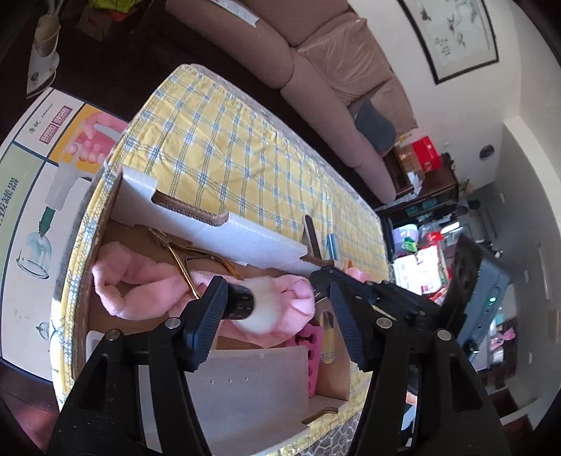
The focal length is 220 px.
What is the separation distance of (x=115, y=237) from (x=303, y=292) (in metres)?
0.17

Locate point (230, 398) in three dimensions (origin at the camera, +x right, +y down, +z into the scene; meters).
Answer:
(-0.033, 0.119, 0.112)

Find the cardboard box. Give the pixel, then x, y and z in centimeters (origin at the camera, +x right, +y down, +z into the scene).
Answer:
(210, 224), at (-4.7, -0.1, 14.4)

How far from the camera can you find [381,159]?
1477mm

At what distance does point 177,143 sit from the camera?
0.20 meters

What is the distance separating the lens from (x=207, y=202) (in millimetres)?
207

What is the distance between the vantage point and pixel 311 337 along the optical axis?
23.1 centimetres

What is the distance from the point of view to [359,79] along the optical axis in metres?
1.09

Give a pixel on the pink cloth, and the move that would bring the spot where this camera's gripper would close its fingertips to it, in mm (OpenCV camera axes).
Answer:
(140, 291), offset (-83, 4, -24)

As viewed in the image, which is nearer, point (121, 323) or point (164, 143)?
point (121, 323)

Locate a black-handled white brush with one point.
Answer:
(252, 309)

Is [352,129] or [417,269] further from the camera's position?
[352,129]

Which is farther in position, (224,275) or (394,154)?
(394,154)

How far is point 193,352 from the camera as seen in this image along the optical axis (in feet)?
0.21

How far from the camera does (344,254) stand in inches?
16.78

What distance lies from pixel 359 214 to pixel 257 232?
0.48 meters

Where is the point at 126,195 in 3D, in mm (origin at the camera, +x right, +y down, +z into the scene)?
(-91, -18, 105)

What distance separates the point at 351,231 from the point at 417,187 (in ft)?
6.72

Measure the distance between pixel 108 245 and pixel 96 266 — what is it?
2.0 centimetres

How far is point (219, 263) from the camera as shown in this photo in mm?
193
